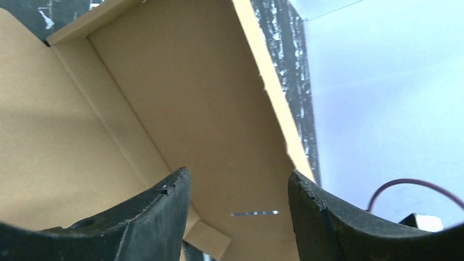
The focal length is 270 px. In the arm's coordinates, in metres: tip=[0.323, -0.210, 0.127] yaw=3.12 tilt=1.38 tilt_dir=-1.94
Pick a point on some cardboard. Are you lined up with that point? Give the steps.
Cardboard: pixel (149, 97)
Going straight down, the gripper lands at: (108, 184)
Gap right in the image ≈ 0.003 m
Gap up in the image ≈ 0.066 m
Image right, in the arm's axes = (cos(yaw), sin(yaw)) = (cos(3.12), sin(3.12)) = (-1.000, 0.022)
Image up, in the arm's axes = (-sin(yaw), cos(yaw)) = (-0.022, -1.000)
Move = gap right × image right + gap up × image up = 0.003 × (-1.000, 0.022) + 0.066 × (-0.022, -1.000) = (-0.004, -0.066) m
Target = tip + move = (0.323, -0.210) + (-0.004, -0.066) = (0.319, -0.276) m
Length of the move = √((-0.004)² + (-0.066)²) = 0.066 m
Lined up (within 0.02 m)? 0.066 ≥ 0.02, so no
